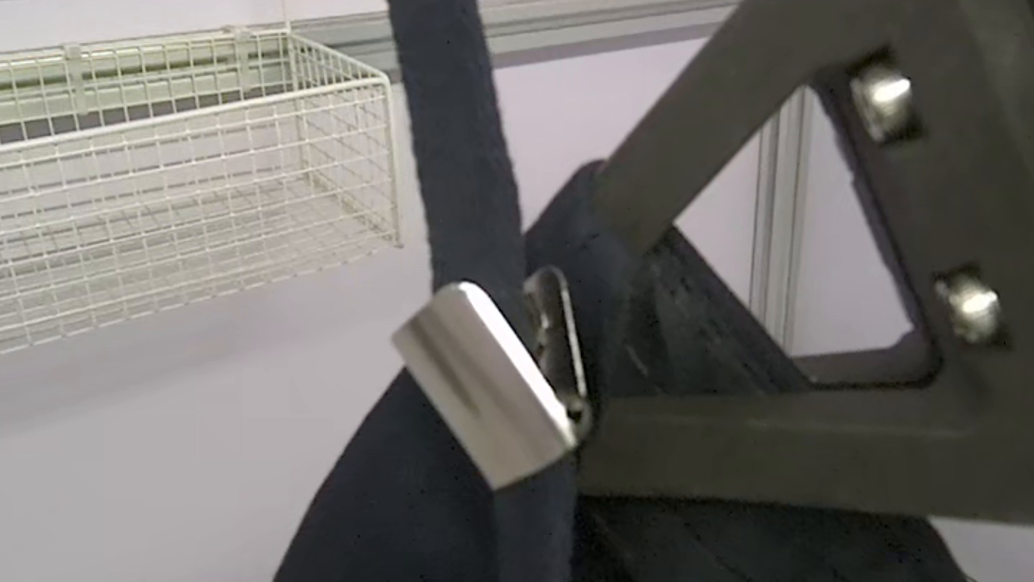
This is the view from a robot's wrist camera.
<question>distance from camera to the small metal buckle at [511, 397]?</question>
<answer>About 11.0 cm.</answer>
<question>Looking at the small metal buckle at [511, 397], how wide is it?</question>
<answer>About 1.9 cm.</answer>
